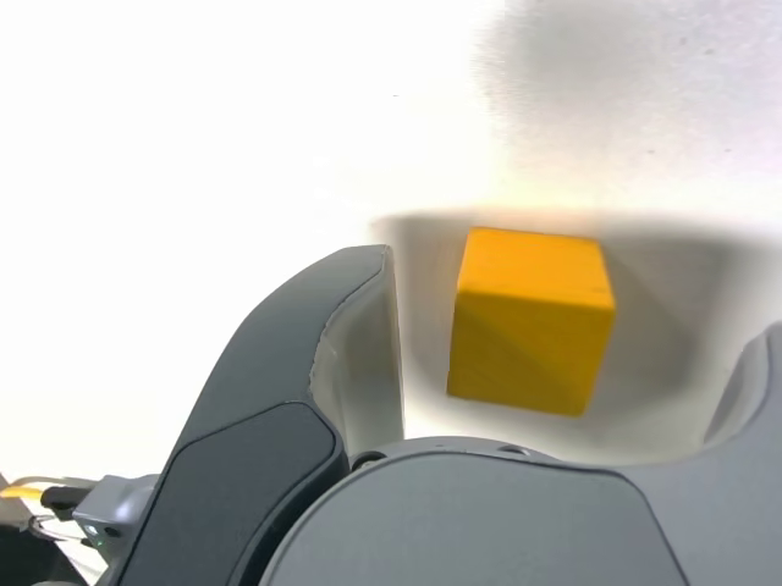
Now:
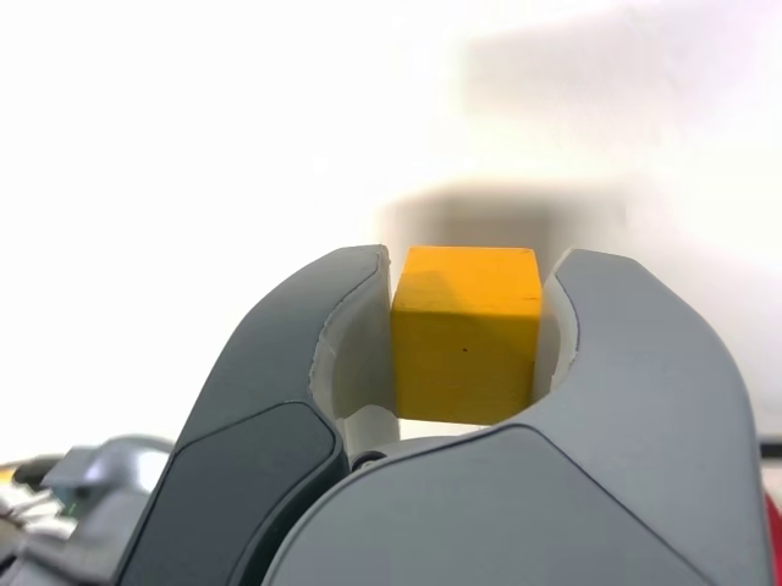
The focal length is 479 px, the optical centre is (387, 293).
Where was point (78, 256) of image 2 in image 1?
[140, 301]
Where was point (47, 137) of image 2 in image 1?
[124, 174]
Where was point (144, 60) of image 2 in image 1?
[253, 107]
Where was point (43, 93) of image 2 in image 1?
[127, 127]
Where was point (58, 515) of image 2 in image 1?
[83, 542]
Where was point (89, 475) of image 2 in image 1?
[120, 513]
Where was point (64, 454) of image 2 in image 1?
[95, 483]
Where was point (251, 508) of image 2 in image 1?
on the gripper
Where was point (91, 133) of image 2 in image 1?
[175, 178]
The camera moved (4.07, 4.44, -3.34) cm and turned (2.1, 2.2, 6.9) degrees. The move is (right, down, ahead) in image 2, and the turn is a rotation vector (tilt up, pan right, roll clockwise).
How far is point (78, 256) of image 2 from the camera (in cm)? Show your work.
Match in image 1: (140, 301)
Lens distortion: small
With the camera's turn undone = (140, 301) rotated by (-2.1, -2.2, -6.9) degrees = (120, 350)
Shift in y = 350 - 256 = 94 px
Pixels from centre = 350 - 293 = 57 px
Depth = (focal length · move down - pixels from centre · move ahead) / shift = (479 · 4.44 - 57 · (-3.34)) / 94 = (2126.76 - (-190.38)) / 94 = 2317.14 / 94 = 24.7 cm
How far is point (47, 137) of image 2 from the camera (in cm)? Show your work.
Match in image 1: (124, 174)
Lens distortion: small
With the camera's turn undone = (124, 174) rotated by (-2.1, -2.2, -6.9) degrees = (90, 224)
Shift in y = 224 - 137 = 87 px
Pixels from centre = 224 - 293 = -69 px
Depth = (focal length · move down - pixels from centre · move ahead) / shift = (479 · 4.44 - (-69) · (-3.34)) / 87 = (2126.76 - 230.46) / 87 = 1896.3 / 87 = 21.8 cm
